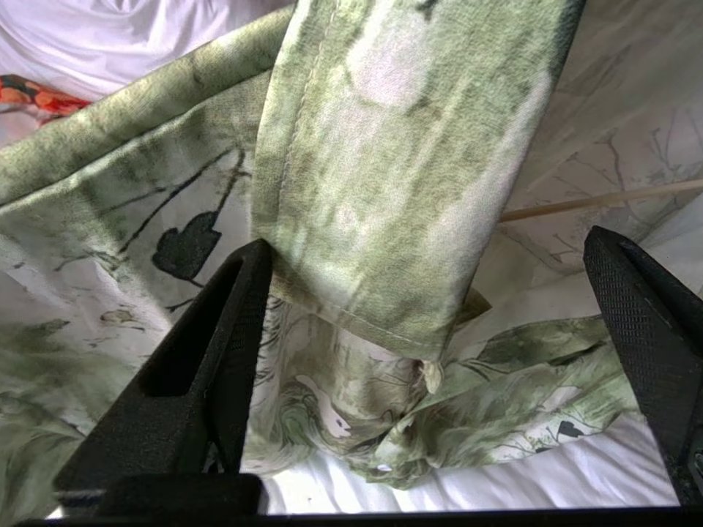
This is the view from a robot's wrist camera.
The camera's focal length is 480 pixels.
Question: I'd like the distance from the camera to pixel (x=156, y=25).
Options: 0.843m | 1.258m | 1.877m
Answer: 0.843m

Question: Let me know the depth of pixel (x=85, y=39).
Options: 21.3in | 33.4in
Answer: 33.4in

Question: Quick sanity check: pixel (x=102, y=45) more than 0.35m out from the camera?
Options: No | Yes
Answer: Yes

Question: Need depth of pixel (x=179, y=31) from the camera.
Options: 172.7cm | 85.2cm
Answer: 85.2cm

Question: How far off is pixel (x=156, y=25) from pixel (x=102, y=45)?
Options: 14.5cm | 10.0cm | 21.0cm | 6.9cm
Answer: 10.0cm

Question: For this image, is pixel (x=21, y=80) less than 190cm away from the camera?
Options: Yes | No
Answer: Yes

